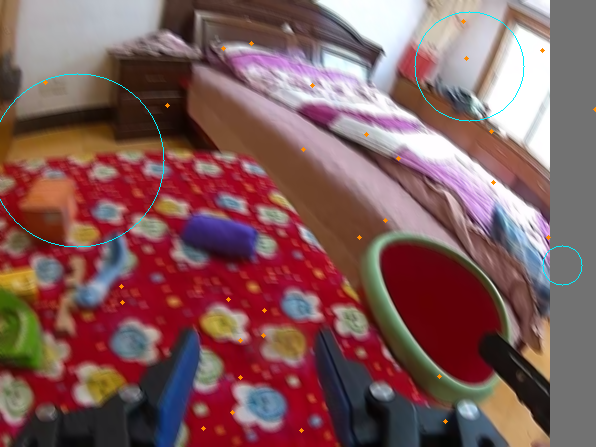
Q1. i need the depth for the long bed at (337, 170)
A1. Around 875 mm.

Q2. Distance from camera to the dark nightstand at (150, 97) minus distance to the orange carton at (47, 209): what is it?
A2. Around 1245 mm.

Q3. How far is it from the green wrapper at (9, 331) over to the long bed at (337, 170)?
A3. Around 858 mm.

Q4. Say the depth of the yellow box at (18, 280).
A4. Around 174 mm.

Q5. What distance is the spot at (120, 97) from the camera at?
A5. Around 1357 mm.

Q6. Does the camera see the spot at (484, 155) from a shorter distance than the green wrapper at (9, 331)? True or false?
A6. False.

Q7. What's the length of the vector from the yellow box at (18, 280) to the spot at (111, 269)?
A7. Around 86 mm.

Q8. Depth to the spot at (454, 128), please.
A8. Around 2577 mm.

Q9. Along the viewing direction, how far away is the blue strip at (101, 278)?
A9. Around 214 mm.

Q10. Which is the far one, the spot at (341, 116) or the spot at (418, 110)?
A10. The spot at (418, 110).

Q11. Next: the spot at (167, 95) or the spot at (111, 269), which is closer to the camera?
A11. The spot at (111, 269).

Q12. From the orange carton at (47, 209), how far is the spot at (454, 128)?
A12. Around 3278 mm.

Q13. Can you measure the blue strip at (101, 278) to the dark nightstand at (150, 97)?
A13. Around 1547 mm.

